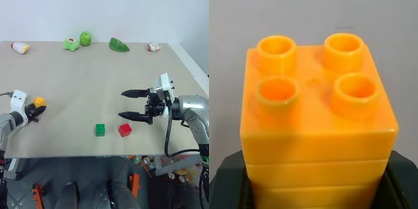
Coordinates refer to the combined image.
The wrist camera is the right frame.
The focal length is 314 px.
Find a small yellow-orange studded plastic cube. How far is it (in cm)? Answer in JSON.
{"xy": [317, 128], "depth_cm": 6.5}
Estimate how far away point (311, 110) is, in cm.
6.8
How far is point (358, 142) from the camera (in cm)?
6.6
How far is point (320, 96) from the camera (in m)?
0.07
